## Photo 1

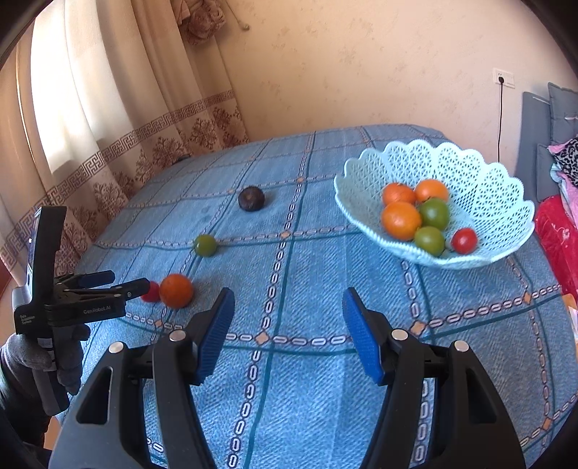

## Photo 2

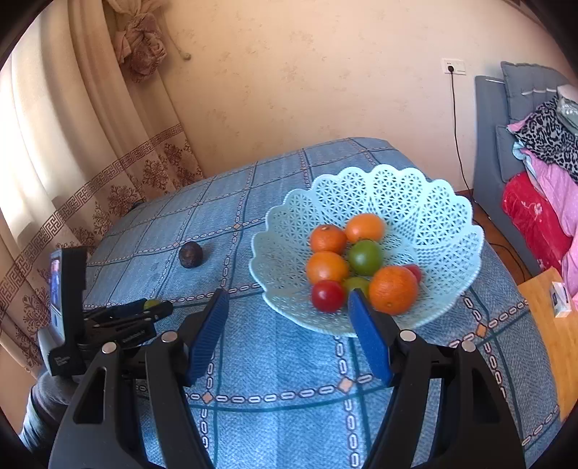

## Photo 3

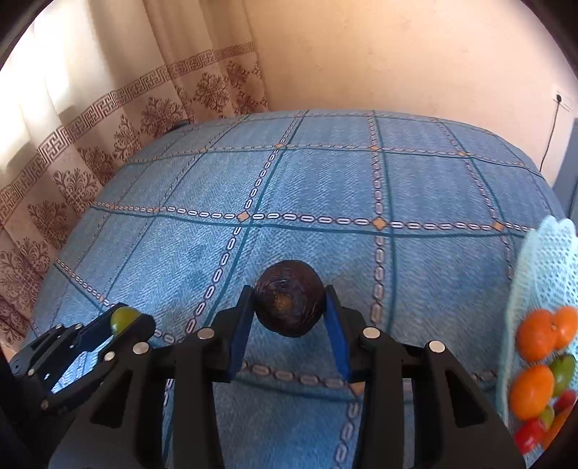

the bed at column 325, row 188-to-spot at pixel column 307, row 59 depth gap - 502mm
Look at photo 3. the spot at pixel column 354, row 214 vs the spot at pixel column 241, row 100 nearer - the spot at pixel column 354, row 214
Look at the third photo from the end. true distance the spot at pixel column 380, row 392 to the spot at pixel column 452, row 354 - 85mm
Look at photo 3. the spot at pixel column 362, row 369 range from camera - 60mm
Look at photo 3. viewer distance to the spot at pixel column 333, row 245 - 175mm
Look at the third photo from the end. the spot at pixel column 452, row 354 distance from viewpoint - 57mm
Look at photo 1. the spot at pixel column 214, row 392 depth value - 141mm
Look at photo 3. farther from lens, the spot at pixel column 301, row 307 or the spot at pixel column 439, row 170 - the spot at pixel column 439, row 170
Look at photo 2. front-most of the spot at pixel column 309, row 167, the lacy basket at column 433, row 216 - the lacy basket at column 433, row 216
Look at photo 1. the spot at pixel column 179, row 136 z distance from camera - 684mm
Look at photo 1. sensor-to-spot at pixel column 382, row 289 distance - 176mm
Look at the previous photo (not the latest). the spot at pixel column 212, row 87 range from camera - 894mm
